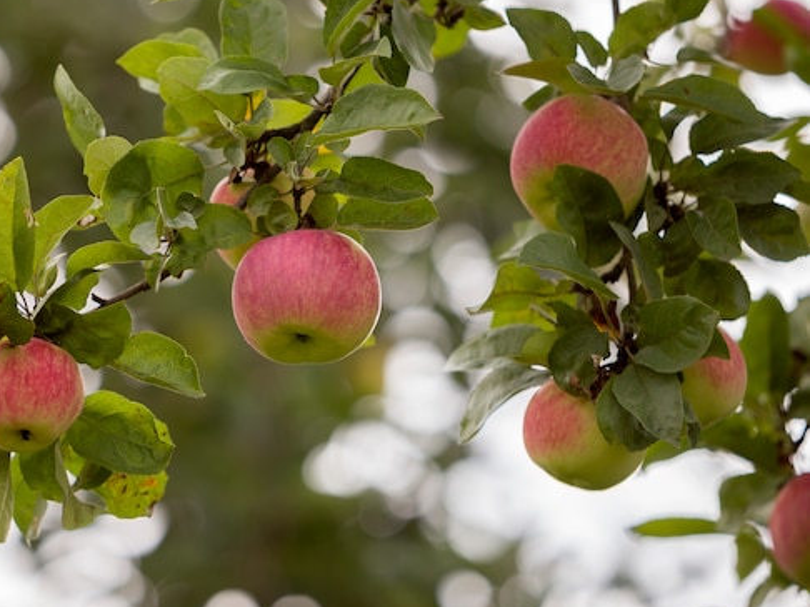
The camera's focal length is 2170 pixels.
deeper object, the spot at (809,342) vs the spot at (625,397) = The spot at (809,342)
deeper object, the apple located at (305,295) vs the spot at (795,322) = The spot at (795,322)
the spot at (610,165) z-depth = 104 cm
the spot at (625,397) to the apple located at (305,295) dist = 15 cm
